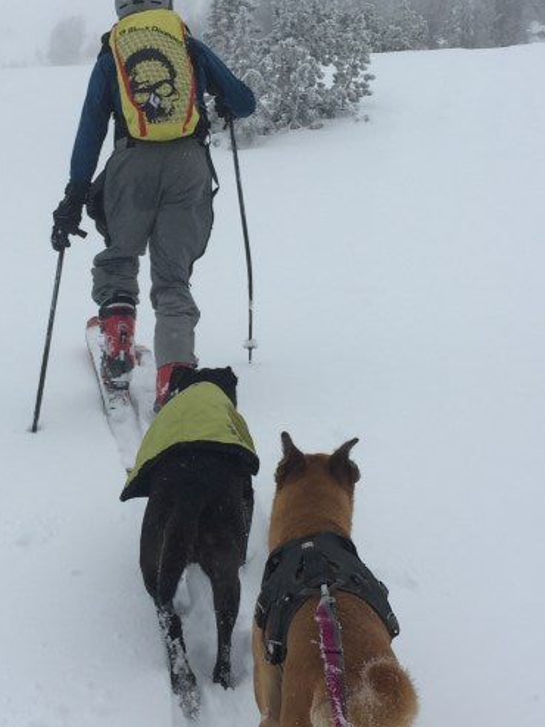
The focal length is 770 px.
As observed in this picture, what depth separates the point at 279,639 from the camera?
7.04ft

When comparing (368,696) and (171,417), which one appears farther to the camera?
(171,417)

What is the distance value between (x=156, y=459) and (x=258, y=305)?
348 centimetres

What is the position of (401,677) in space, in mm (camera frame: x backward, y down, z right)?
(-1819, 709, 282)

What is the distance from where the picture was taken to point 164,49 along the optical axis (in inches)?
157

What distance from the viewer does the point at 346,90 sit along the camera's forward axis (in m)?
13.1

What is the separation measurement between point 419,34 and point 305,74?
20778 millimetres

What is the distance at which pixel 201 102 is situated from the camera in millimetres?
4231

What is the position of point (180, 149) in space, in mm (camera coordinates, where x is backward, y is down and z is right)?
(-4206, -1196, -516)

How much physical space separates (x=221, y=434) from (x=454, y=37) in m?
40.1

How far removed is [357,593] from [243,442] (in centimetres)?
98

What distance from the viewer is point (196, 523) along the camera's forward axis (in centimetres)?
262

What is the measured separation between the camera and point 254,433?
4130mm

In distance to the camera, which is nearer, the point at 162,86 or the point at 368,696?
the point at 368,696

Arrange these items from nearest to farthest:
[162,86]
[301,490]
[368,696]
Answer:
[368,696] → [301,490] → [162,86]

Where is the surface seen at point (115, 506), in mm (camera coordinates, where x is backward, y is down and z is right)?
(-3509, 666, -729)

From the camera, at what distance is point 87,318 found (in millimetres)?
6005

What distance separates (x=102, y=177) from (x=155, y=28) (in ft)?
2.81

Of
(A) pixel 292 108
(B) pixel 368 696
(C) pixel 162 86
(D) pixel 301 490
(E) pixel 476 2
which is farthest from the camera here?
(E) pixel 476 2

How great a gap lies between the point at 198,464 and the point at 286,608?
77 centimetres

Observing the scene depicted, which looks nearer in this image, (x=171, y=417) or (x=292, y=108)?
(x=171, y=417)

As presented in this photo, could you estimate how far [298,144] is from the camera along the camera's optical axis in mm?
12353

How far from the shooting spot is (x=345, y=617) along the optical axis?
6.76 ft
